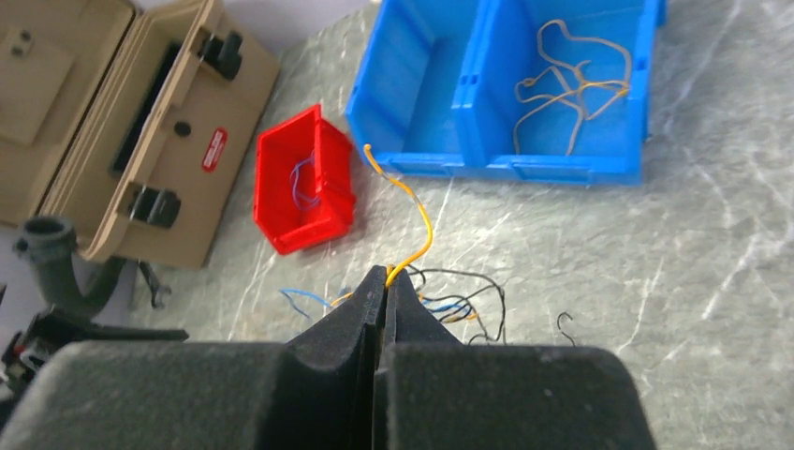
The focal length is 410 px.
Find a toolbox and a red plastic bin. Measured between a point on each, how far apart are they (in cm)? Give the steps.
Toolbox: pixel (136, 88), depth ≈ 74.0 cm
Red plastic bin: pixel (287, 140), depth ≈ 60.9 cm
Offset across the image ≈ 34.2 cm
Depth offset = 74.0 − 60.9 = 13.1 cm
Straight-line distance = √(offset across the image² + depth offset²) = √(34.2² + 13.1²) = 36.6 cm
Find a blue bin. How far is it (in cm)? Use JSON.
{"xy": [436, 110], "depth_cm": 54.6}
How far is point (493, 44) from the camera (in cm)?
40.6
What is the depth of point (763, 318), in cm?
31.5
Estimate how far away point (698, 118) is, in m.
0.384
